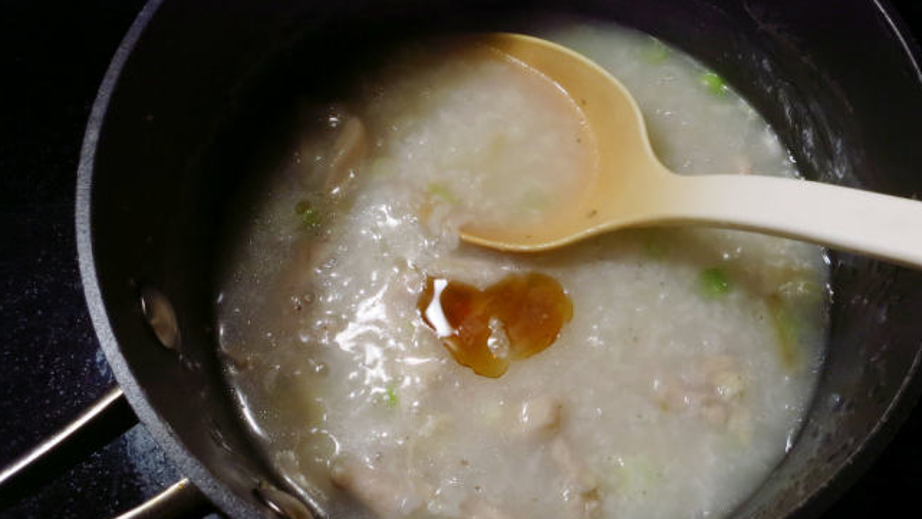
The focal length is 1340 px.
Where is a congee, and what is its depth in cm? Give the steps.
Location: (510, 340)
Opposite edges: (226, 253), (812, 391)
Size in pixels = √((812 − 226)² + (391 − 253)²) = 602 px
Physical size ≈ 15.5 cm
Distance = focal length × physical size / size in pixels = 1340 × 15.5 / 602 = 34.5 cm
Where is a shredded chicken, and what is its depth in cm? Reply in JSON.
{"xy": [421, 496], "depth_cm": 32.2}
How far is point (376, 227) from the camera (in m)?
0.36
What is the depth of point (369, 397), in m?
0.34
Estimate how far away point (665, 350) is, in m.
0.34
